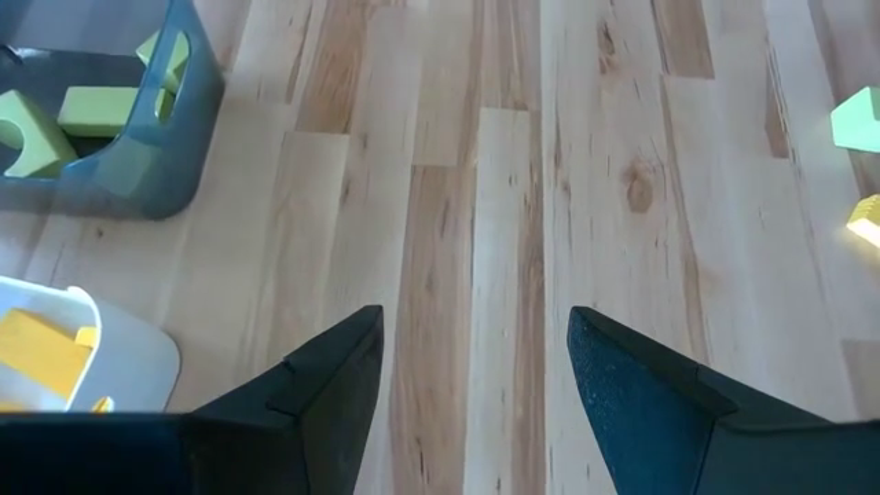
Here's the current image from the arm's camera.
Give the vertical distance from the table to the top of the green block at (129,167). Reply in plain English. It reaches 7.9 cm.
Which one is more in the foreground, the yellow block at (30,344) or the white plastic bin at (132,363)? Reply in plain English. The white plastic bin is closest.
